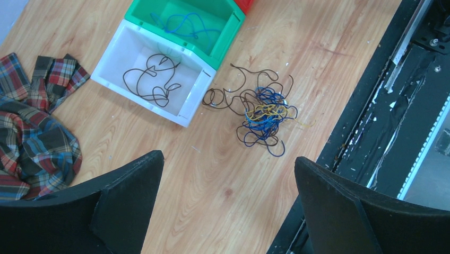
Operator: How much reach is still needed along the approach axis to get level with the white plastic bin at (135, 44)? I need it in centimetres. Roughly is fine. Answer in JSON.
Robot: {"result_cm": 32}
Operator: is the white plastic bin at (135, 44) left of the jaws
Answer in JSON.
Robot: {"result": true}
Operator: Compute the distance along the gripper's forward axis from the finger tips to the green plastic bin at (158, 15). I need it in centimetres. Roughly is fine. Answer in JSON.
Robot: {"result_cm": 40}
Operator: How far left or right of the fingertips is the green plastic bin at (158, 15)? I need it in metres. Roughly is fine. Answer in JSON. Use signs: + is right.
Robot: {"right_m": -0.15}
